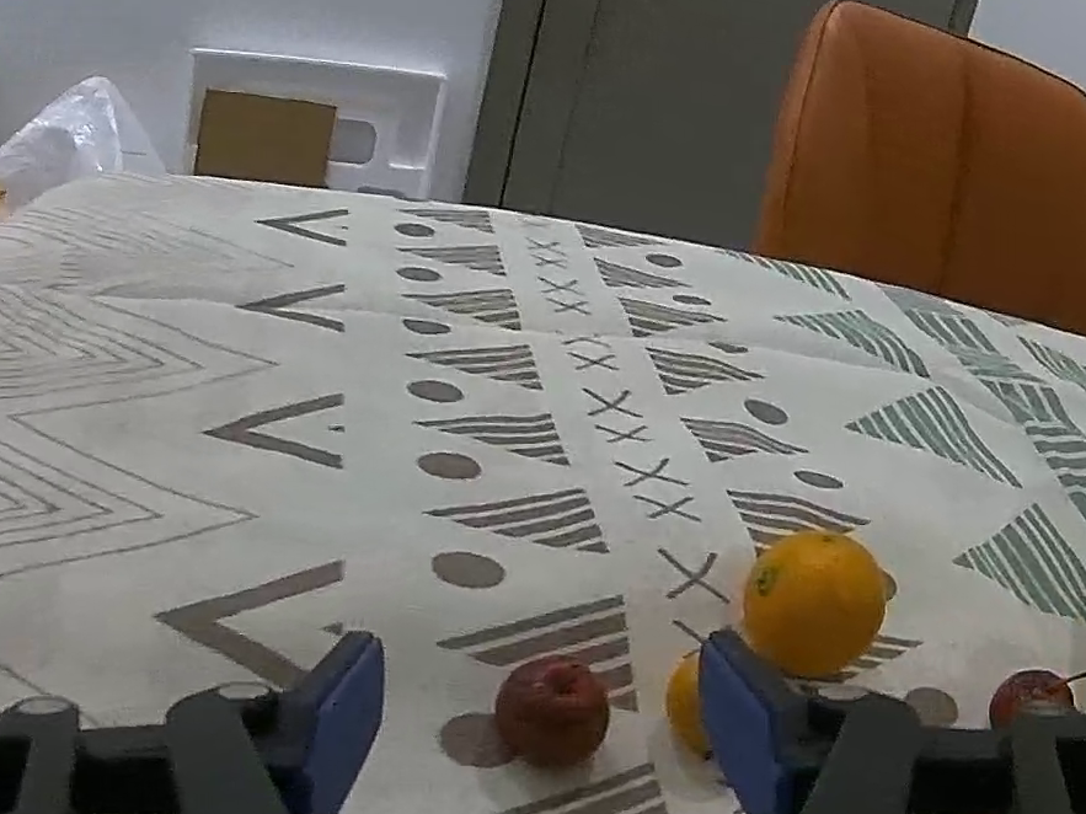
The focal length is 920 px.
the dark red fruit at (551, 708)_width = 2.5 centimeters
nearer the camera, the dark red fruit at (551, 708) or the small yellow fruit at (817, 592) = the dark red fruit
